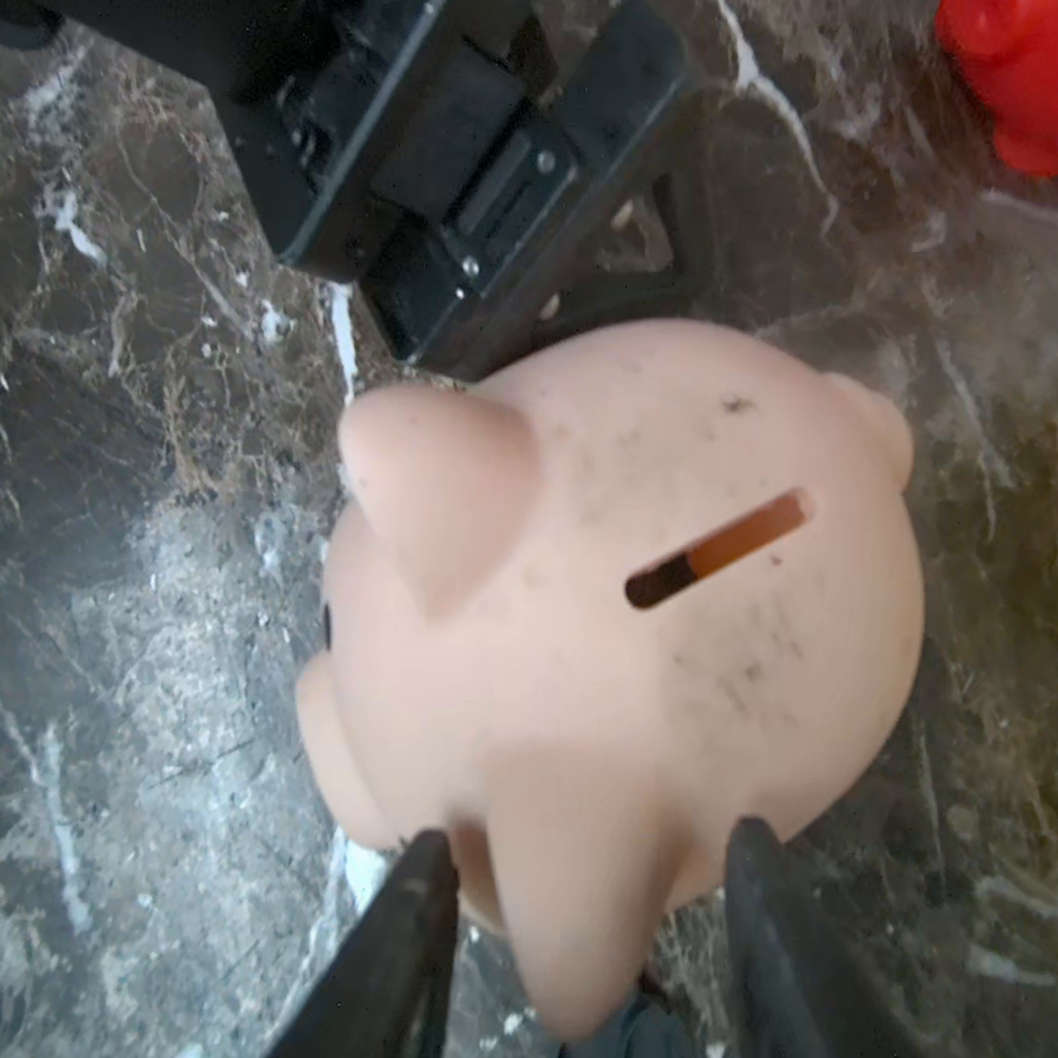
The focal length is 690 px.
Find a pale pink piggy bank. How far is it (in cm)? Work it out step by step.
Position in the image: (624, 573)
Edge pixels: (399, 386), (811, 821)
Size in the image = √((811 - 399)² + (821 - 386)²) = 599 px
Physical size ≈ 8.8 cm
Depth = focal length × physical size / size in the image = 690 × 8.8 / 599 = 10.1 cm
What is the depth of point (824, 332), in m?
0.220
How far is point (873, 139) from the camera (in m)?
0.239
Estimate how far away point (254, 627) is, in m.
0.189
